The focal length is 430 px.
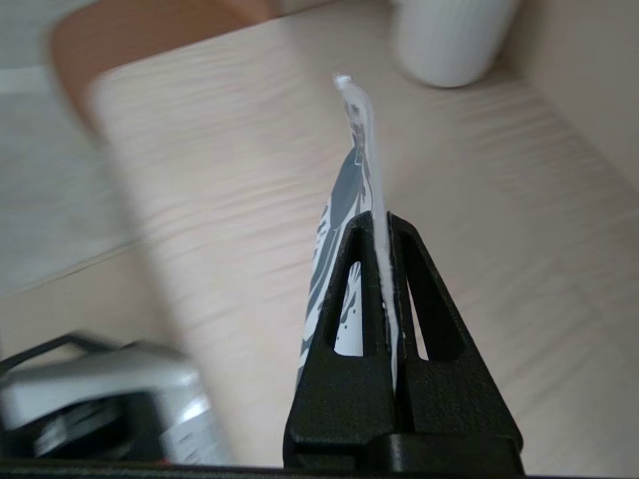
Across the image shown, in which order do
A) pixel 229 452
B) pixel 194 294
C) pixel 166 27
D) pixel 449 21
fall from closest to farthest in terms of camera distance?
pixel 229 452
pixel 194 294
pixel 449 21
pixel 166 27

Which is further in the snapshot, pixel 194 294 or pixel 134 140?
pixel 134 140

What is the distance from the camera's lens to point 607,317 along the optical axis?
0.891 ft

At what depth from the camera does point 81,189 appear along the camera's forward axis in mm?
1259

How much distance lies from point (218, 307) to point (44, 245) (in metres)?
1.12

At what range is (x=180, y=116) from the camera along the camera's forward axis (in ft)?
1.19

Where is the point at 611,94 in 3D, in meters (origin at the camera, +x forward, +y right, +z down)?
(0.314, 0.224, -0.112)

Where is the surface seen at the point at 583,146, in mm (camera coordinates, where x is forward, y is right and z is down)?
(352, 226, -80)

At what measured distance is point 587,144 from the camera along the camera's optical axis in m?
0.35

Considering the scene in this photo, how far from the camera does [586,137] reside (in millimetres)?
349

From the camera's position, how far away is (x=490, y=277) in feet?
0.95

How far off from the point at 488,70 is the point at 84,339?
81.8 centimetres

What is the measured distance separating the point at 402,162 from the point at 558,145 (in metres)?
0.14

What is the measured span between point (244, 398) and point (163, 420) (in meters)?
0.60

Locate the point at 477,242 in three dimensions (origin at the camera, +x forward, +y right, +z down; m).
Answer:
(0.306, 0.115, 0.002)

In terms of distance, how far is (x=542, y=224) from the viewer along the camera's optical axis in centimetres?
31.3

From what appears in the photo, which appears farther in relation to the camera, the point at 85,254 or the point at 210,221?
the point at 85,254

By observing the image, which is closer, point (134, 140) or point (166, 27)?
point (134, 140)

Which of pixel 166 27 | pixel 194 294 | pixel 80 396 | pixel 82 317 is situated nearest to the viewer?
pixel 194 294

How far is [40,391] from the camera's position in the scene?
29.20 inches

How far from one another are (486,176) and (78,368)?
0.76 meters

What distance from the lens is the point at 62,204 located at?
1235 mm

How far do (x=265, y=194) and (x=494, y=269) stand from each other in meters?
0.18
